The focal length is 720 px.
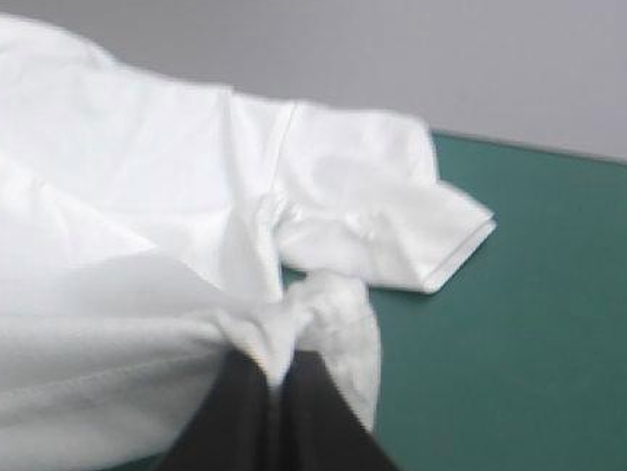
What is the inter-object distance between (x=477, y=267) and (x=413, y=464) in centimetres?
11.9

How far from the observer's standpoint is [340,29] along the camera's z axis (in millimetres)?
519

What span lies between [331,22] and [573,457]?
1.059 feet

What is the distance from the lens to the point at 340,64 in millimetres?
503

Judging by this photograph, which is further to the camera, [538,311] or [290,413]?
[538,311]

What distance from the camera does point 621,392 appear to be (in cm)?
40.2

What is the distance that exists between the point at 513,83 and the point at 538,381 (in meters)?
0.207

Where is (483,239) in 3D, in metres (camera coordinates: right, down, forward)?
(0.098, 0.002, 0.427)

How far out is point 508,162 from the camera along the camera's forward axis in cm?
46.3

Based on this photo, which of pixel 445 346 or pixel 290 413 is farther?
pixel 445 346

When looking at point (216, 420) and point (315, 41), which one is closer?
point (216, 420)

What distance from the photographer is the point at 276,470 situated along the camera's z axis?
0.112m

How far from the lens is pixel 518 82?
50.0 cm

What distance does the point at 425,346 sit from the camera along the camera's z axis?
403mm

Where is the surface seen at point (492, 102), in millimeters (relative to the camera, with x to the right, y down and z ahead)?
(120, -89, 493)

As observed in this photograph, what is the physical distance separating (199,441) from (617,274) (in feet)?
1.285

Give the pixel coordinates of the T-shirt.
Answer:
[19,260]

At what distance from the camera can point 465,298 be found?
421 millimetres
